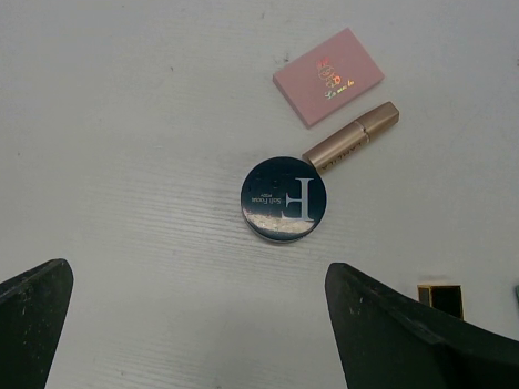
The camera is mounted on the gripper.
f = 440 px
Prompt: Scanning the gripper left-to-right across the camera view, does it line up with the rose-gold tube at (353, 136) before or after crossing where it is now?
Response: after

Prompt: Which gripper side, left or right, should face away from the rose-gold tube at (353, 136) for a sideways push, as the camera sees it?
Response: left

